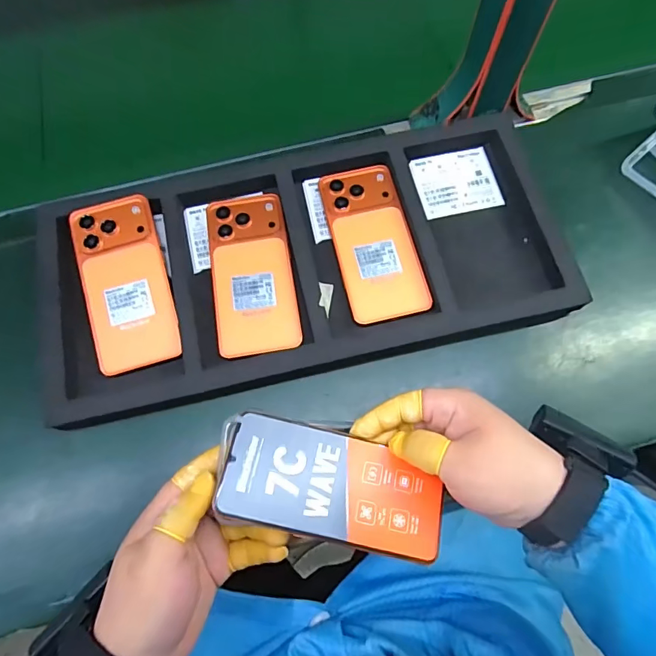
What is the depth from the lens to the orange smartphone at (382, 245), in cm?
43.1
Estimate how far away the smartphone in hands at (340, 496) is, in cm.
32.1
